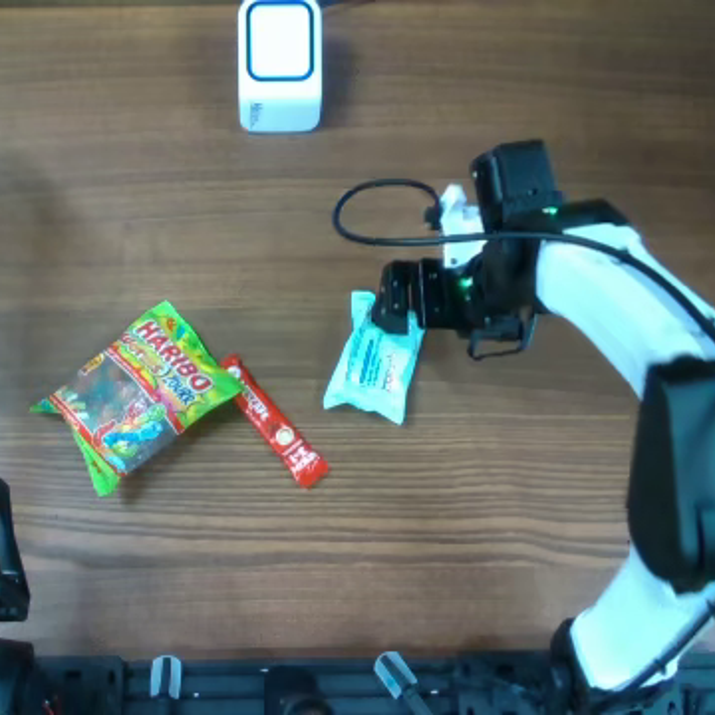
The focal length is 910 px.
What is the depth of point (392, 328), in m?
0.823
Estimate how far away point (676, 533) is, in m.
0.474
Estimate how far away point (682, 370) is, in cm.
46.8
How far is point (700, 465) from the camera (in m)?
0.465
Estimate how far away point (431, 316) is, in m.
0.809
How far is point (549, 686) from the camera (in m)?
0.713
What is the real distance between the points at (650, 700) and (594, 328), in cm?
30.4
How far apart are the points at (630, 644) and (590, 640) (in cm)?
5.9
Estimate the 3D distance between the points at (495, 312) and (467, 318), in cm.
3.3
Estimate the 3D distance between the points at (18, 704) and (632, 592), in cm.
45.5
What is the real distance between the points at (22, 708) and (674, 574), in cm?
48.6
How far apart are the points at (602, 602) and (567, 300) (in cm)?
21.4
